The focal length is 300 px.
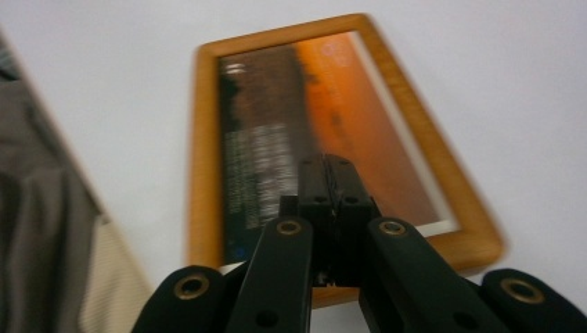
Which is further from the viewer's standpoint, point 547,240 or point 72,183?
point 72,183

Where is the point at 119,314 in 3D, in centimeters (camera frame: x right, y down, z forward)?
(-14.1, 12.0, 24.3)

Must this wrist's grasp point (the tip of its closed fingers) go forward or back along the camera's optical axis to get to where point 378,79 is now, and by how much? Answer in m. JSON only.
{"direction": "forward", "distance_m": 0.064}

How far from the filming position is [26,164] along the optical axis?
0.933 ft

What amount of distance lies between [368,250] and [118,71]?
0.751 ft

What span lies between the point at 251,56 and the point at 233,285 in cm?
16.3

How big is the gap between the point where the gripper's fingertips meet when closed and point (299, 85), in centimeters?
8.5

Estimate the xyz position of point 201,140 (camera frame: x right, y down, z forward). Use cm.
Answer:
(-4.9, -1.4, 16.2)

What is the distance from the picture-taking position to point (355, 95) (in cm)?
17.4

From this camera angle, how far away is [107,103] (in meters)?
0.211

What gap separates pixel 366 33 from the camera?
0.194 metres

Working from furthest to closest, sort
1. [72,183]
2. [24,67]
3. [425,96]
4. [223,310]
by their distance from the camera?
1. [72,183]
2. [24,67]
3. [425,96]
4. [223,310]

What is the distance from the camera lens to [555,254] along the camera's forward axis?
0.162m

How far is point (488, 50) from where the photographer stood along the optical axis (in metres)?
0.212

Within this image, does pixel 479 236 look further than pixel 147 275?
No

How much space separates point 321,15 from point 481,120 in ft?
0.446

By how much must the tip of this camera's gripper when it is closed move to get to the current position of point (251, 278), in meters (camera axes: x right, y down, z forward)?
(-0.017, 0.014, -0.056)

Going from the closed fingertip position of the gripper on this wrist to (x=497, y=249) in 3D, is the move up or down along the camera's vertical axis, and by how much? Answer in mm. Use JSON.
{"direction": "down", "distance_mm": 26}

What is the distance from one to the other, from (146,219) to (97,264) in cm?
11.9

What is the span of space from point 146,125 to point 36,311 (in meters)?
0.171

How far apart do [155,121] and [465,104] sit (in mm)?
208

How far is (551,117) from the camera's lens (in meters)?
0.191

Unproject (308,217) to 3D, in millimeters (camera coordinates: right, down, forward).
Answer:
(4, 13, 79)

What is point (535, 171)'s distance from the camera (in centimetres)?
18.0

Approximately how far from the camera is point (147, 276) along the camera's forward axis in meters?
0.168

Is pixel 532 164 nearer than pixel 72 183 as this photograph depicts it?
Yes

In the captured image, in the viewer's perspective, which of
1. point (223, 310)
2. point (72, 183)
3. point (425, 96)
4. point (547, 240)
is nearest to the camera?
point (223, 310)
